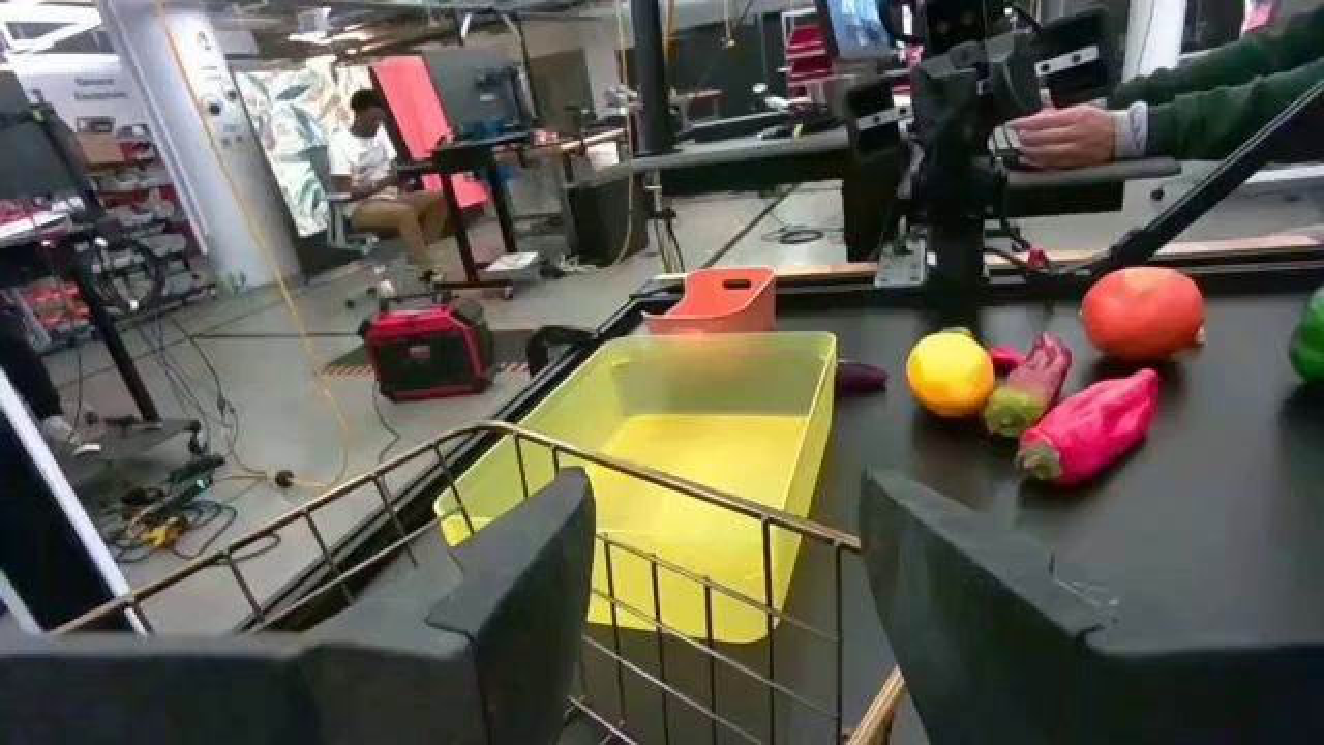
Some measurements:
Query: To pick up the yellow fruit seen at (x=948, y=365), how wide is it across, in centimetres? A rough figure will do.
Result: 6 cm
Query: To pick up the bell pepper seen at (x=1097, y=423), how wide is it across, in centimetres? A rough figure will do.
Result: 4 cm
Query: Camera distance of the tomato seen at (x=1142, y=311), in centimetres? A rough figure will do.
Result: 49 cm
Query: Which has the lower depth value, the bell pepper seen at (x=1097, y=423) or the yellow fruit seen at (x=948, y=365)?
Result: the bell pepper
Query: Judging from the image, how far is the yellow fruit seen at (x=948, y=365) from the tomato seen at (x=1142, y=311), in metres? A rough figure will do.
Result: 0.17 m
